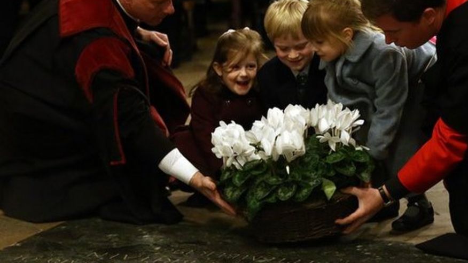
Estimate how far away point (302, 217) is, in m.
8.070
